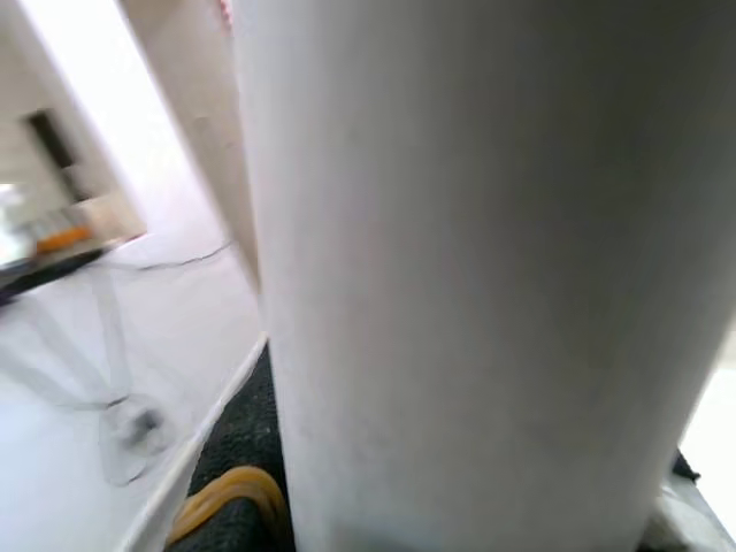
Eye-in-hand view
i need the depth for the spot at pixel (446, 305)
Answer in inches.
The depth is 2.0 in.
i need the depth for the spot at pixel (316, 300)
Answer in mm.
Looks like 56 mm.
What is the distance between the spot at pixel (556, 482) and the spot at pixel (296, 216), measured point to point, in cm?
About 4.6 cm, straight-line.
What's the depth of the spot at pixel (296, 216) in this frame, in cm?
Around 5.3 cm.
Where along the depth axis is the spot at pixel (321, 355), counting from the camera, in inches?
Roughly 2.3 in from the viewpoint.
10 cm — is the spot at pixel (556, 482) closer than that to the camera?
yes
